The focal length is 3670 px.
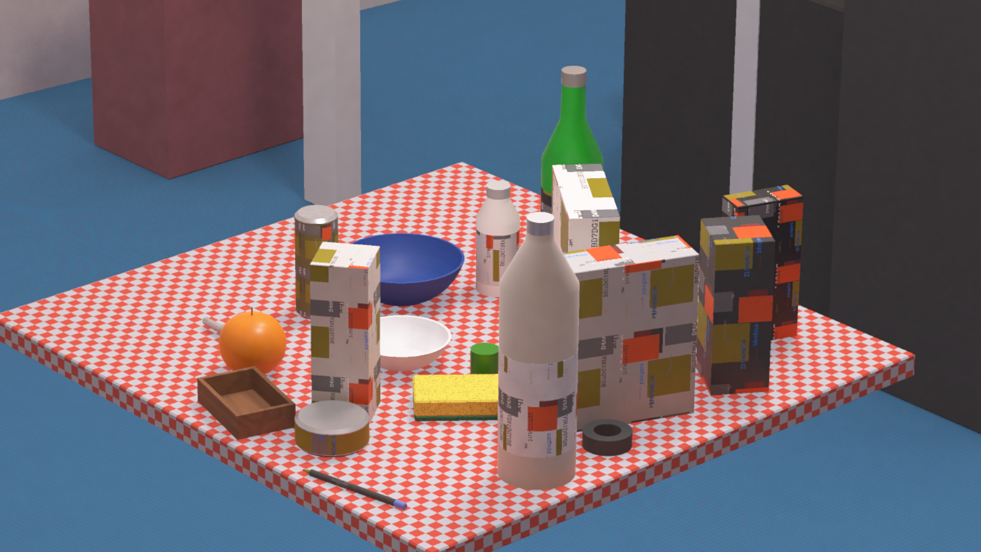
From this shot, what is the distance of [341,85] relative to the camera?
671.6cm

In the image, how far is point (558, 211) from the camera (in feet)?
14.474

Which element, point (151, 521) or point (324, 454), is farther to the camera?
point (151, 521)

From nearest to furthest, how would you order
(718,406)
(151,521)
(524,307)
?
(524,307) < (718,406) < (151,521)

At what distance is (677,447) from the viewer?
418.7cm

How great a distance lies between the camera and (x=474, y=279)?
4619 mm

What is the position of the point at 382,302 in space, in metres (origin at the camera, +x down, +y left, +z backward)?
(0.033, 0.133, -4.531)

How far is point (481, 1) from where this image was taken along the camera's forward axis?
311.45 inches

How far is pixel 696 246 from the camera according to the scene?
6.526 metres

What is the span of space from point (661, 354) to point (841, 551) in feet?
4.822

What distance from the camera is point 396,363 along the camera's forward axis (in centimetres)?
433.4

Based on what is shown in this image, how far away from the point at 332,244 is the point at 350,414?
19.7cm

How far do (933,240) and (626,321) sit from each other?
1853 mm

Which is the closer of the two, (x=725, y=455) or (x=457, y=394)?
(x=457, y=394)

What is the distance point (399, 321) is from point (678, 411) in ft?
1.255

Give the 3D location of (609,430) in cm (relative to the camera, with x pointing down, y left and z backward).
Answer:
(17.7, -13.7, -420.2)

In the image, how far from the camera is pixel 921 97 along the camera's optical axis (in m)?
5.883

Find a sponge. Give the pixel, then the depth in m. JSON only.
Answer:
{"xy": [455, 397], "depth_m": 4.243}
